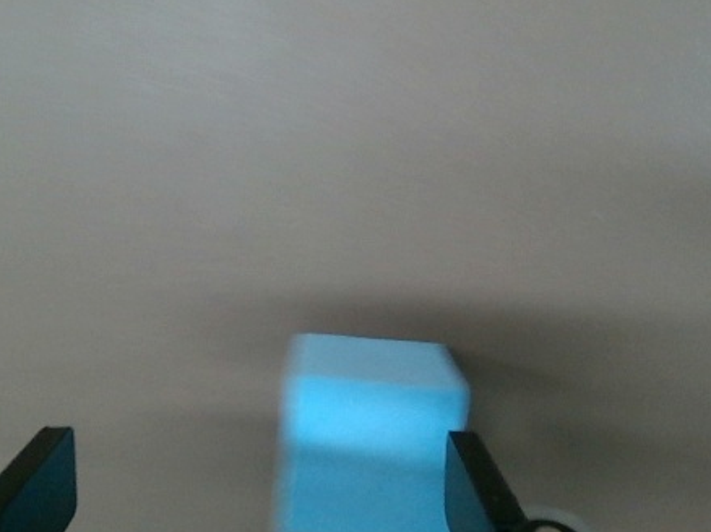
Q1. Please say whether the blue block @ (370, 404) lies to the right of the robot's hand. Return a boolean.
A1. True

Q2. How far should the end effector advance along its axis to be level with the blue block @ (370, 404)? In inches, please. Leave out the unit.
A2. 0.9

